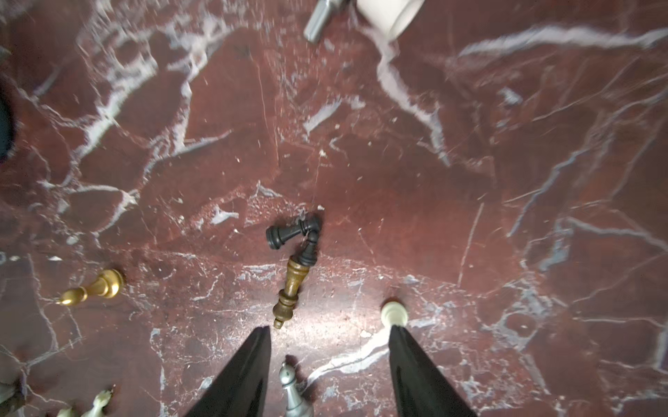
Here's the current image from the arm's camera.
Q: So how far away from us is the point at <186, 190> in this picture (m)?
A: 0.204 m
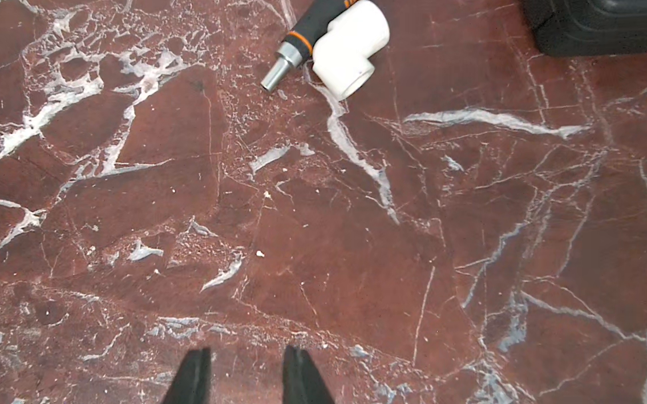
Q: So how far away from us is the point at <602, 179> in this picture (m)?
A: 0.320 m
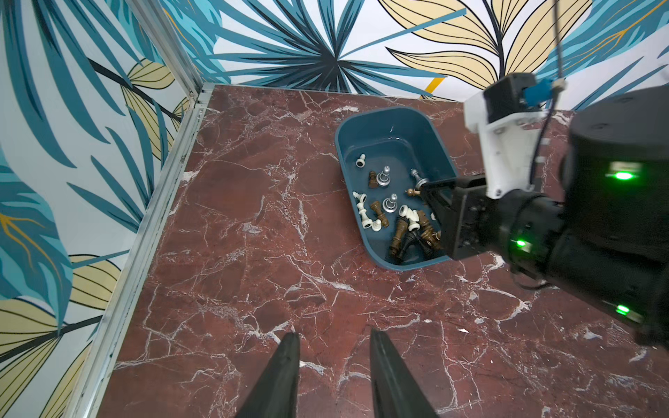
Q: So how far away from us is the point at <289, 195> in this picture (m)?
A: 0.404 m
